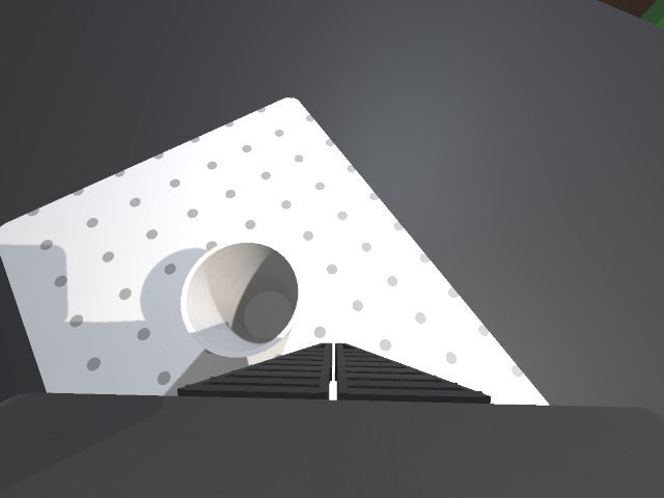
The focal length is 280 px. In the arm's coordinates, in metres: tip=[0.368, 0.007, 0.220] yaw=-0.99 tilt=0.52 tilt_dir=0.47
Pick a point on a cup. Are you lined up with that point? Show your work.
Cup: pixel (242, 298)
Going straight down, the gripper lands at: (323, 352)
Error right in the picture ≈ -0.072 m
Error up in the picture ≈ 0.041 m
Picture right, in the arm's axes = (cos(yaw), sin(yaw)) = (cos(-0.99), sin(-0.99)) = (0.549, -0.836)
Picture up, in the arm's axes = (-sin(yaw), cos(yaw)) = (0.836, 0.549)
Move = error right · picture right + error up · picture up = -0.072 · (0.549, -0.836) + 0.041 · (0.836, 0.549) = (-0.005, 0.083) m
New position = tip + move = (0.368, 0.007) + (-0.005, 0.083) = (0.363, 0.090) m
Length of the move = √((-0.005)² + 0.083²) = 0.083 m
Lined up (within 0.02 m)? 0.083 ≥ 0.02, so no
